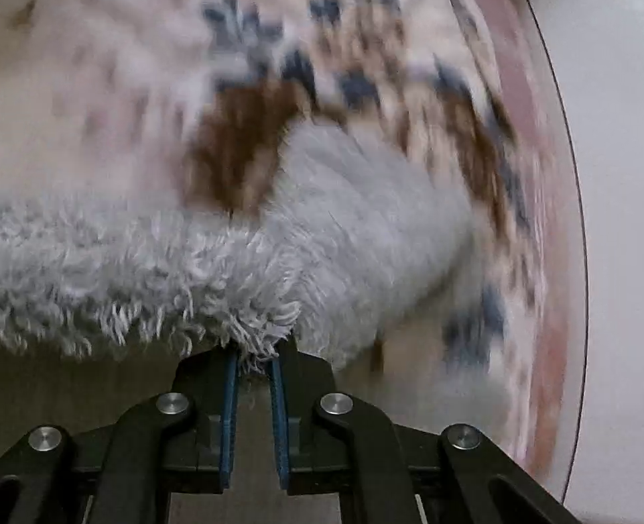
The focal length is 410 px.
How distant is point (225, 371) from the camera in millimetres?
104

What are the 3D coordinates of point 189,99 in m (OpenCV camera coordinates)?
(-0.068, -0.084, 0.193)

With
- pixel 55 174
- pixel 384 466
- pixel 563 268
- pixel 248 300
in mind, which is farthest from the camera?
pixel 563 268

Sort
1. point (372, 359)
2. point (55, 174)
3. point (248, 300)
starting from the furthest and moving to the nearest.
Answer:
1. point (372, 359)
2. point (55, 174)
3. point (248, 300)

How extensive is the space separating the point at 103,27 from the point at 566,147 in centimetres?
43.0

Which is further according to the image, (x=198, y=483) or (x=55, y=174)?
(x=55, y=174)

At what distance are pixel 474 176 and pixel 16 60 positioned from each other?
30.7cm

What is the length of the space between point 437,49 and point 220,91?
0.184 meters

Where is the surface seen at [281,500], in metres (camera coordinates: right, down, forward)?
(-0.018, 0.139, 0.208)

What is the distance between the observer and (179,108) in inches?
7.52

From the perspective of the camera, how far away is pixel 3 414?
14.7 cm

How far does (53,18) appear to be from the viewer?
0.159 metres

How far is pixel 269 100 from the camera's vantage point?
21.1 centimetres

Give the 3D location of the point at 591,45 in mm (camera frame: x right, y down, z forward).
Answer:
(324, -229, 349)

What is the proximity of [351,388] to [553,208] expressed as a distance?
262mm

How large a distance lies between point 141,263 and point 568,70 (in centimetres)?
49.1

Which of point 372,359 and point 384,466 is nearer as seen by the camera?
point 384,466

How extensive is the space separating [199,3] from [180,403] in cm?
22.2

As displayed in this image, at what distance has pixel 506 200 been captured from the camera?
306 millimetres

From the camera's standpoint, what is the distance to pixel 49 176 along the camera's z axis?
0.538 feet

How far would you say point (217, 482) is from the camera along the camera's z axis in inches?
2.80

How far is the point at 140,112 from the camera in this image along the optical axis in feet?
0.600
